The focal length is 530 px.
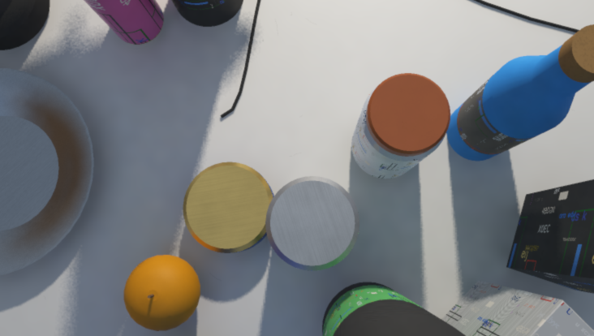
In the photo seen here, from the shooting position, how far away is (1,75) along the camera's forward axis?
1.729 feet

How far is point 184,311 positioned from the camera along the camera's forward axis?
18.27 inches

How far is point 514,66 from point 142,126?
0.36m

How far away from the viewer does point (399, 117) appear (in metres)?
0.39

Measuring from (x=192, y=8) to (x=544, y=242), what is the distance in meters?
0.38

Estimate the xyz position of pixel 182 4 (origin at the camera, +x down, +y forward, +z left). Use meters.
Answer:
(-0.157, 0.506, 0.110)

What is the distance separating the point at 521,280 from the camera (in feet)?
1.66

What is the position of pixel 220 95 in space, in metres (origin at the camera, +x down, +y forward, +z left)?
(-0.074, 0.540, 0.079)

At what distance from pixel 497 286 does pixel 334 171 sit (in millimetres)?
183

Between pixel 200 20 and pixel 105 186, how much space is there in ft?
0.63

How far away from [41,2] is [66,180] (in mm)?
184

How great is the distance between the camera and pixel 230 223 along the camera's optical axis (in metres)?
0.49

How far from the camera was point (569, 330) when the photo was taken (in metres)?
0.33

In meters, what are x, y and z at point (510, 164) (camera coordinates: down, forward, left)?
(-0.004, 0.520, -0.214)

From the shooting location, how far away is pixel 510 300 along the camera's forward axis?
1.315 ft

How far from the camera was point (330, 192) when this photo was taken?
412mm

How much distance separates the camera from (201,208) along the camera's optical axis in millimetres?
489

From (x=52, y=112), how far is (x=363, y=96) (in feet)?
1.02
